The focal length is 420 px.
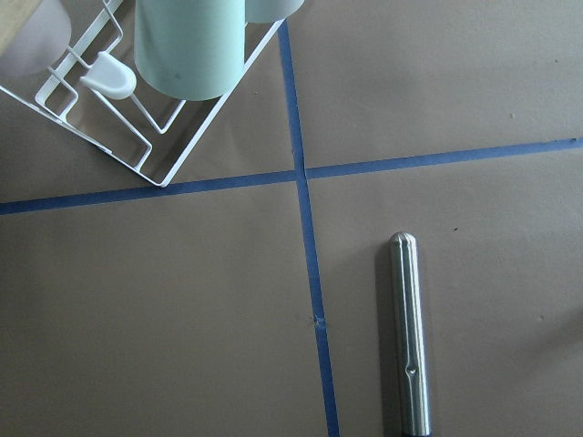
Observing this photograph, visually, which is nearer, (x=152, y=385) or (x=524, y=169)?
(x=152, y=385)

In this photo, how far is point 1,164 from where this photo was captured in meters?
0.37

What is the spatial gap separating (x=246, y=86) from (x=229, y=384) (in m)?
0.27

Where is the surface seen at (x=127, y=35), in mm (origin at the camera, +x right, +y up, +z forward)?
(-145, 165, 374)

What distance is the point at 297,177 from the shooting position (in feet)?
1.25

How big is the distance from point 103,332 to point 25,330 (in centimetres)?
6.5

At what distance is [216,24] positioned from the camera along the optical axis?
0.811ft

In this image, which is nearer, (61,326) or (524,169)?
(61,326)

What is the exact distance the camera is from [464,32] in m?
0.40

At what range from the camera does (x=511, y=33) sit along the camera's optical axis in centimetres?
40.2

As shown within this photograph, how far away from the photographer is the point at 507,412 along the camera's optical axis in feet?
1.26

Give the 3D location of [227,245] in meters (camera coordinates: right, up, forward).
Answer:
(-0.057, -0.022, 0.375)

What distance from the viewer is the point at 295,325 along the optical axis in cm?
37.6

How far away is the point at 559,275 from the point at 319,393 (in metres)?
0.25

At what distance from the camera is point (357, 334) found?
37.9 centimetres

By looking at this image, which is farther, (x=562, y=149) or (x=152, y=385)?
(x=562, y=149)

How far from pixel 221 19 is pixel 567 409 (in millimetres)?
439

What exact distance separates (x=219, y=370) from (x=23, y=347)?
168 millimetres

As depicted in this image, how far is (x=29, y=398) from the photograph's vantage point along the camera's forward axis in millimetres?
358

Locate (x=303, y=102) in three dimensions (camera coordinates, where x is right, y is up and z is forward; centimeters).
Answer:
(1.1, 10.8, 38.6)

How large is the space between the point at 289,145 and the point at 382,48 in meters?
0.13
